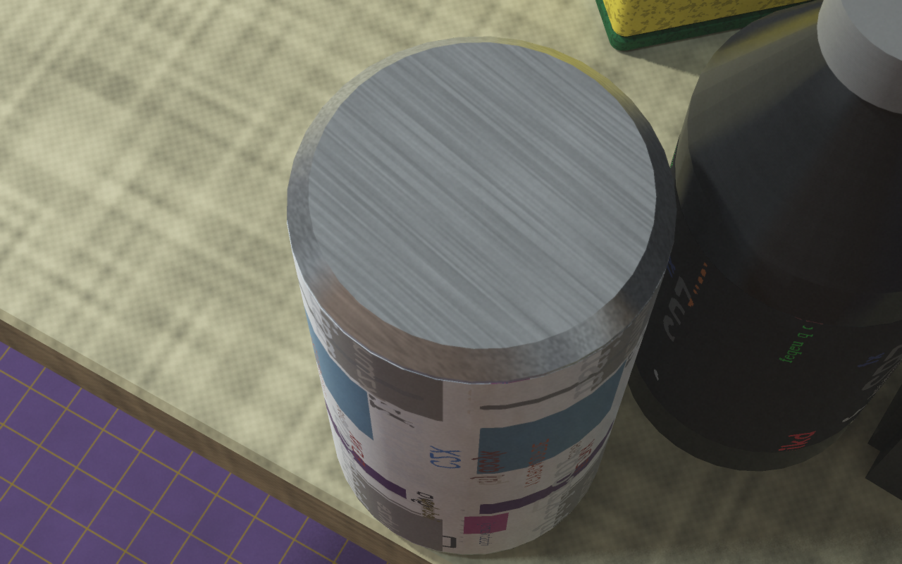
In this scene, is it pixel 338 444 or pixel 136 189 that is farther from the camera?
pixel 136 189

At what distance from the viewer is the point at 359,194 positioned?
0.23 metres

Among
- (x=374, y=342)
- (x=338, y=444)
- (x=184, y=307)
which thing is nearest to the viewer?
(x=374, y=342)

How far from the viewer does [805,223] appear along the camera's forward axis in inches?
9.51

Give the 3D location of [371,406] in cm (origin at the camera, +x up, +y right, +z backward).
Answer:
(-2.2, -1.4, -25.3)

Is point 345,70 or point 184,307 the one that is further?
point 345,70

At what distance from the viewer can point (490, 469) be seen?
267 mm

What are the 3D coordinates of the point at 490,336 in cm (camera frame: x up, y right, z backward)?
(-0.9, 0.6, -22.3)

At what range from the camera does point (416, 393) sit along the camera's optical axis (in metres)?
0.23

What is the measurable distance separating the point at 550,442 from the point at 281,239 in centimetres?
12.9

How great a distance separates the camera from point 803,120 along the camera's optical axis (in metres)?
0.23

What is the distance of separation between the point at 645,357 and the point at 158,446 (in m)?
0.74

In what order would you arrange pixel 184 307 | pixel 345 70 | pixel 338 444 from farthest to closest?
pixel 345 70
pixel 184 307
pixel 338 444

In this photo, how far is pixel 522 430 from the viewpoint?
24.9 cm

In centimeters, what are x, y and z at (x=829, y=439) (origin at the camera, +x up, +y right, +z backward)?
(-3.7, 8.9, -33.2)

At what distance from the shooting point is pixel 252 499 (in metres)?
1.00

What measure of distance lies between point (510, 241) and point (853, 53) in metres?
0.06

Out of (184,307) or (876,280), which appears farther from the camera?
(184,307)

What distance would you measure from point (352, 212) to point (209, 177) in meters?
0.15

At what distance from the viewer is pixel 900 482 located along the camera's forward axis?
33.1 cm

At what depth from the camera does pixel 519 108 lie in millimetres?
241

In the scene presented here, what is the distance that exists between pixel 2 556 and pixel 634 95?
2.428 feet

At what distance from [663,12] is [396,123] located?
160 mm
